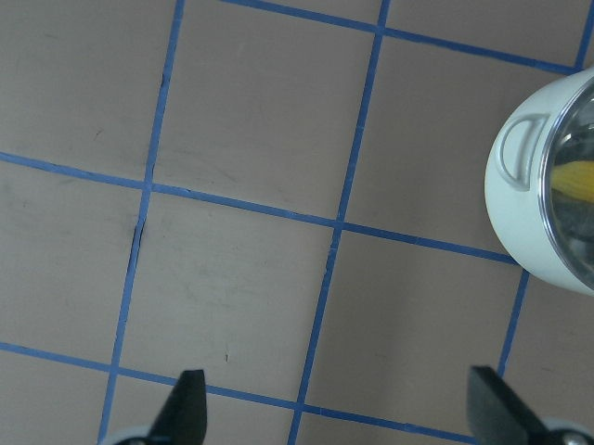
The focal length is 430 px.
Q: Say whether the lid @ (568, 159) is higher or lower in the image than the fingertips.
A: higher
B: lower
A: A
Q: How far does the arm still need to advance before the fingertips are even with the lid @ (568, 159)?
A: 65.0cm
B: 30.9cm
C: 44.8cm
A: B
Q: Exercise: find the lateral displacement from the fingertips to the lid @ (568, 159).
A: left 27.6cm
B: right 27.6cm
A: B
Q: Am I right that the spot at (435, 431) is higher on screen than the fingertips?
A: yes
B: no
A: B
